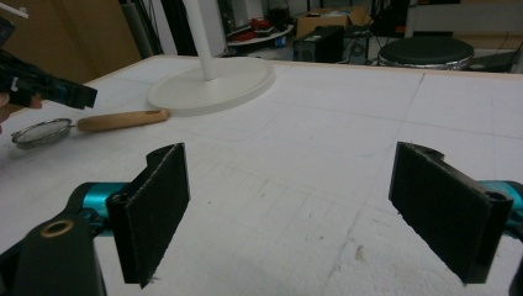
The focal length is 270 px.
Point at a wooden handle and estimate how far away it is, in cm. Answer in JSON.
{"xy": [114, 121], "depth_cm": 35.7}
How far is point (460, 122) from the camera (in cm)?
24.2
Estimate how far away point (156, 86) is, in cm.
45.6
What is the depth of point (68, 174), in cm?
29.4
